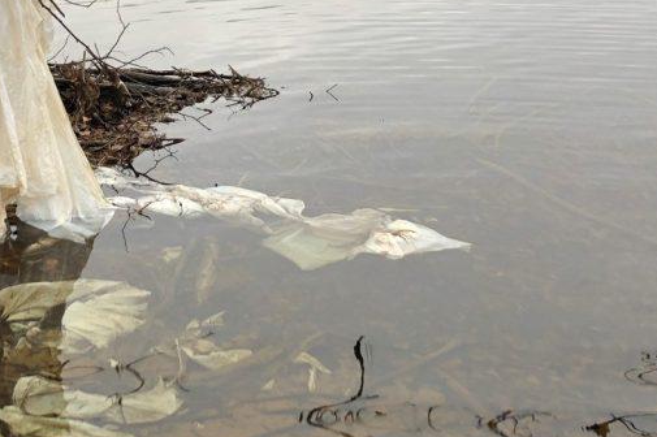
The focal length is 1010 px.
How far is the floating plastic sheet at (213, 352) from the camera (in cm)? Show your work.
Opposite edges: (192, 320), (227, 367)
True size ≈ 27.3 cm
Apparent size = sqrt((227 - 192)^2 + (367 - 320)^2) = 59 px
Distance = focal length * true size / apparent size = 1010 * 27.3 / 59 = 467.3 cm
